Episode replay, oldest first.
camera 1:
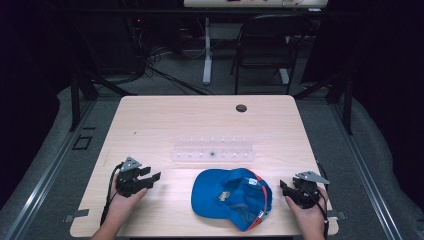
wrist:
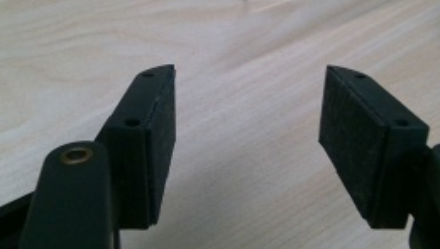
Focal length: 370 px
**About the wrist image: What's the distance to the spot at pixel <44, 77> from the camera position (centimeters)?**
14.9 cm.

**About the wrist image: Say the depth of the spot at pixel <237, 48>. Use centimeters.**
16.7 cm.

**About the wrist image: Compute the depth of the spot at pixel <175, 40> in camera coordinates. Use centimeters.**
16.5 cm.

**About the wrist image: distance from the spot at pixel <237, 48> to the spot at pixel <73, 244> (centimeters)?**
12.8 cm.

